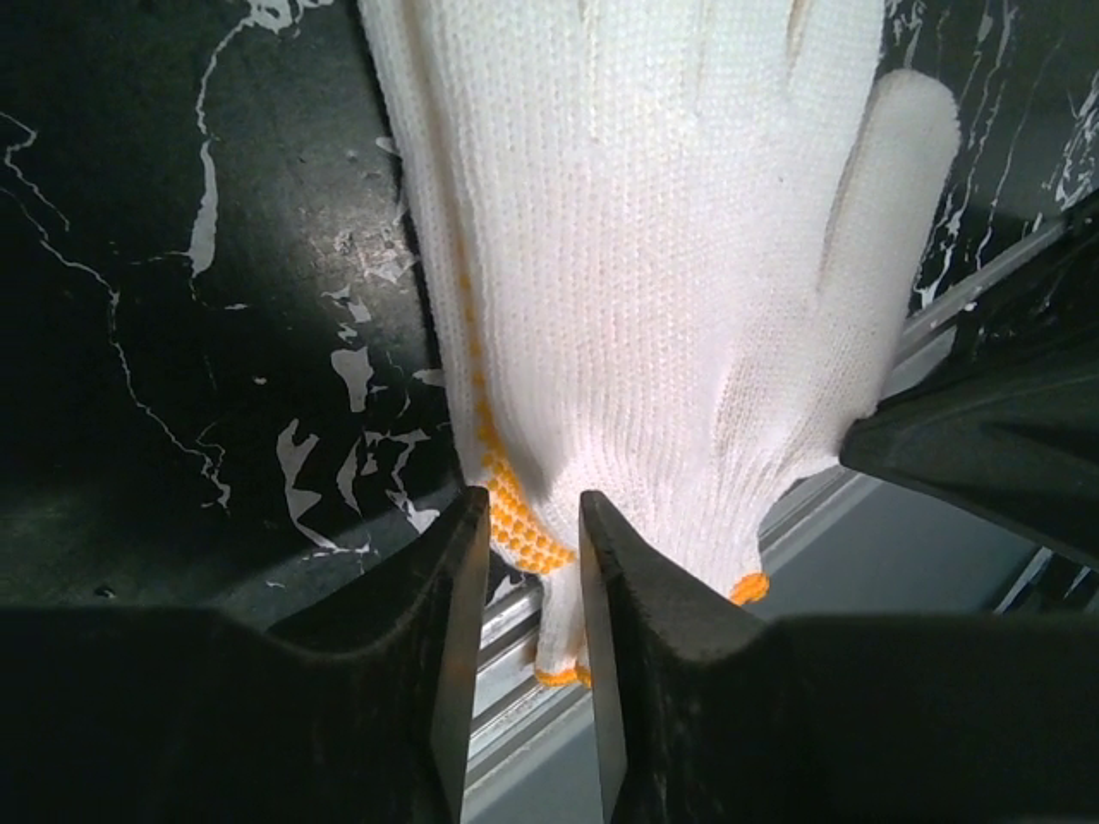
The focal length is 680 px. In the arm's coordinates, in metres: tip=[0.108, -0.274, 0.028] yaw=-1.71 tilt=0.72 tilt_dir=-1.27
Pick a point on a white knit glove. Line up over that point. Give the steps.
White knit glove: at (670, 198)
Spot straight below the gripper: (528, 498)
Error right in the picture ≈ 0.033 m
Error up in the picture ≈ 0.061 m
Picture right, in the arm's axes = (cos(yaw), sin(yaw)) = (cos(-1.71), sin(-1.71)) = (-0.139, -0.990)
Picture up, in the arm's axes = (-sin(yaw), cos(yaw)) = (0.990, -0.139)
Move = error right · picture right + error up · picture up = 0.033 · (-0.139, -0.990) + 0.061 · (0.990, -0.139) = (0.056, -0.041) m
Goal = tip + move = (0.108, -0.274) + (0.056, -0.041) = (0.164, -0.315) m
Length of the move = √(0.056² + (-0.041)²) = 0.069 m
Lined up before the move (within 0.02 m)? 0.069 ≥ 0.02, so no
